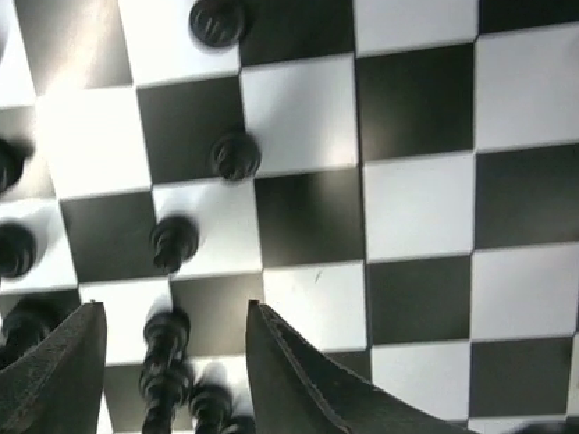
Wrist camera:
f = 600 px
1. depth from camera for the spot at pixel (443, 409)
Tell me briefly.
Roughly 216mm from the viewpoint.
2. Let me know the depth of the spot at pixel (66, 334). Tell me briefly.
I'd estimate 113mm.
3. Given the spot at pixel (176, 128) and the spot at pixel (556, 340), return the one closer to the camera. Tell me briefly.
Going with the spot at pixel (176, 128).
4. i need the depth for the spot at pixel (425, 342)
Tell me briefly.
About 207mm from the camera.
